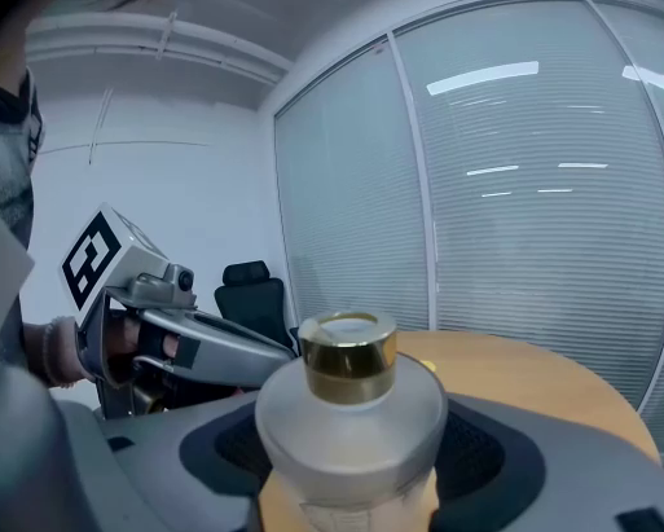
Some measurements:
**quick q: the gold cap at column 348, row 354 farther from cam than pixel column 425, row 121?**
no

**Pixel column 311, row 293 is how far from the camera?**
138.8 cm

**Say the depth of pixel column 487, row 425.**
4.7 cm

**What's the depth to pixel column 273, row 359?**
11.6 cm

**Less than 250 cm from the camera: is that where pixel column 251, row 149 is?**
yes

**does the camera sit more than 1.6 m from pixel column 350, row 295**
no

